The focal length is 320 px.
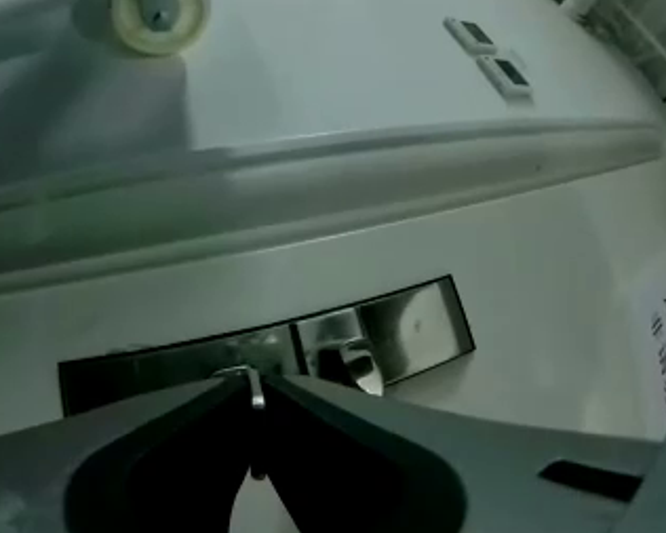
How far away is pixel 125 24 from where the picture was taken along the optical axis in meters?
0.246

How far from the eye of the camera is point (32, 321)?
0.177 metres

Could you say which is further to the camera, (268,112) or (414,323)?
(268,112)

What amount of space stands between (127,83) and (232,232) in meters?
0.250

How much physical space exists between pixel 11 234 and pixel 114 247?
0.346 feet

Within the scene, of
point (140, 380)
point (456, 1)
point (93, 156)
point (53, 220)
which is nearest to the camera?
point (140, 380)

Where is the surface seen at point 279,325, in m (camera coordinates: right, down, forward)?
(-0.037, 0.043, 0.228)

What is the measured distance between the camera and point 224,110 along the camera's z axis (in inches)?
12.42

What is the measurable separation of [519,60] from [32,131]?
823mm

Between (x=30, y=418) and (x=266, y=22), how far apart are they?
55.2 cm

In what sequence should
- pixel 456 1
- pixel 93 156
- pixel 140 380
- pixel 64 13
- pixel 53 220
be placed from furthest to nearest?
pixel 456 1 > pixel 64 13 > pixel 93 156 > pixel 53 220 > pixel 140 380

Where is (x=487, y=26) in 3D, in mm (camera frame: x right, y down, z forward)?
(360, -485, 565)

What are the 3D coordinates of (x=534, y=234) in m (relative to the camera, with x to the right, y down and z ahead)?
(0.225, -0.029, 0.346)

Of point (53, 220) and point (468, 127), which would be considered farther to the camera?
point (468, 127)

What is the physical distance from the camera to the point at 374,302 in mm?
257

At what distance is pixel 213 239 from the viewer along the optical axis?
0.253 meters

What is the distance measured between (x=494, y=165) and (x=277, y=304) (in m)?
0.311

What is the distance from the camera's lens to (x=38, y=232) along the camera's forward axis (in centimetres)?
20.0

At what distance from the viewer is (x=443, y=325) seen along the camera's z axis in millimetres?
272

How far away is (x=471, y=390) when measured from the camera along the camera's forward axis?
0.274 meters

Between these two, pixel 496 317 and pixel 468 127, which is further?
pixel 468 127

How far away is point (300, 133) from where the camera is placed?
0.334m

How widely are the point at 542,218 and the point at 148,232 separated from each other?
1.375 ft
